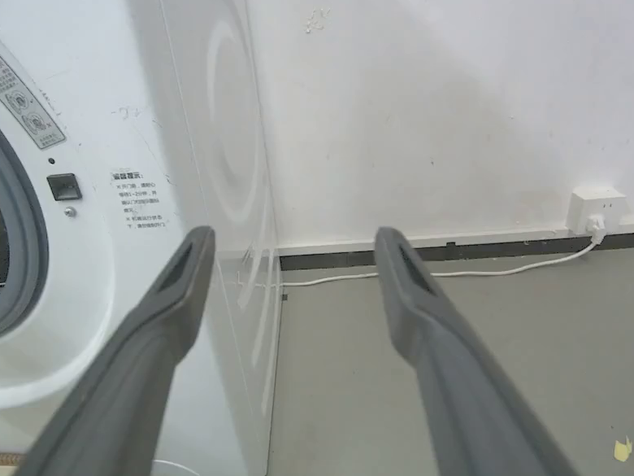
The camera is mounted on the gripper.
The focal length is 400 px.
The real-world distance between the point at (277, 211) and the point at (563, 100) is approximately 609 mm.
The distance from the camera to the point at (335, 90) is 758 mm.
The straight-line distance between the point at (364, 451) and the point at (340, 44) is 682 mm.
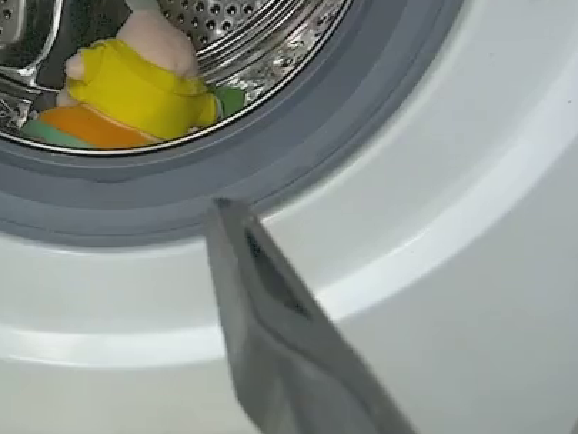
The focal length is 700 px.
The real-world distance between the point at (24, 346) and the point at (431, 273) is approximately 245 mm.
The distance from the camera to the point at (354, 133) is 384 mm.
The straight-line distance between the point at (126, 103) and the point at (171, 407) is 223 mm.
